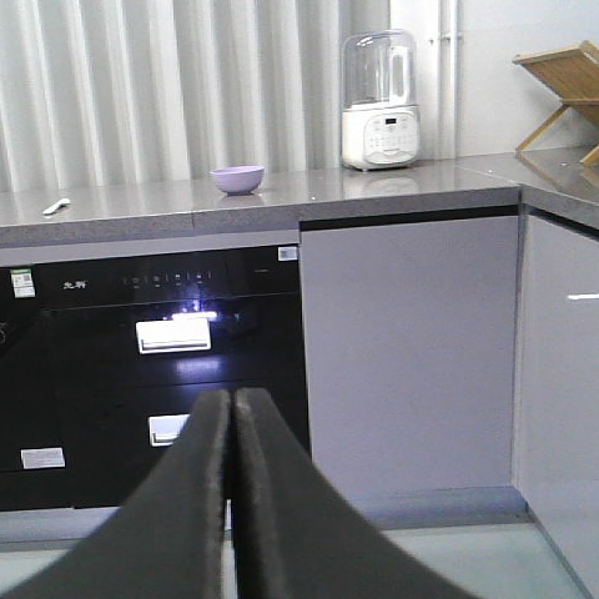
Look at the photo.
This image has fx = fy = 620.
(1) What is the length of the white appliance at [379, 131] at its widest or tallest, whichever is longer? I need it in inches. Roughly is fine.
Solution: 14 inches.
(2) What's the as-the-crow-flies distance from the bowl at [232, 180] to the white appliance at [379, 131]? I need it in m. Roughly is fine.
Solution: 0.47 metres.
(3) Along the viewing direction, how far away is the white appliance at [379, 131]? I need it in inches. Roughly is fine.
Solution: 65 inches.
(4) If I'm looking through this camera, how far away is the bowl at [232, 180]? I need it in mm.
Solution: 1443 millimetres.
